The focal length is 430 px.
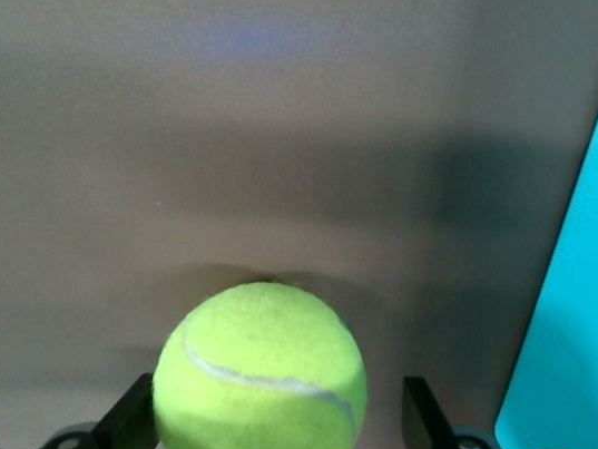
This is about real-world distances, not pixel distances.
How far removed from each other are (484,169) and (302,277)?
0.245 feet

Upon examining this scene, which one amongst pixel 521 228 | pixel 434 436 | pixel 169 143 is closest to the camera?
pixel 434 436

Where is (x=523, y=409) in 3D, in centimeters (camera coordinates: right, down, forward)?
(9.1, 7.5, 16.9)

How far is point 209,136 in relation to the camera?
0.135m

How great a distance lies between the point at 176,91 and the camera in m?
0.130

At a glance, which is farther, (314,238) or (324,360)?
(314,238)

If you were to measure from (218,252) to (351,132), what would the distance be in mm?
60

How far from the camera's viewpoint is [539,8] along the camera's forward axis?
130mm

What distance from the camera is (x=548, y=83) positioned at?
0.138 m

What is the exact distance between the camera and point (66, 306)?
15.2cm

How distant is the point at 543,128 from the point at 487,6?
0.045 meters

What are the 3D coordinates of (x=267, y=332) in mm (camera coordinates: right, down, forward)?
(-9, 32, 127)

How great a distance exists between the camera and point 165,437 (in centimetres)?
12.5

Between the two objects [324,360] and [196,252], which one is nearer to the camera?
[324,360]

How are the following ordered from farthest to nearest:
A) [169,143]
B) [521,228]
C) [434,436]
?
[521,228]
[169,143]
[434,436]

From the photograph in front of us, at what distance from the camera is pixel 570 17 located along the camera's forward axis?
13.2 cm

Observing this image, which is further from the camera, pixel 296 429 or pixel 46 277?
pixel 46 277

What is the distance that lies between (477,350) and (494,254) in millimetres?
44

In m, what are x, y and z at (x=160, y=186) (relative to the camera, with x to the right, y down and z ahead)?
(-0.044, -0.012, 0.140)

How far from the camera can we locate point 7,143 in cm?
13.1

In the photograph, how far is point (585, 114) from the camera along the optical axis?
0.470 feet

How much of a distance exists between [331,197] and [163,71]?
0.212ft

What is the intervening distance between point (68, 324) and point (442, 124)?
0.147 meters
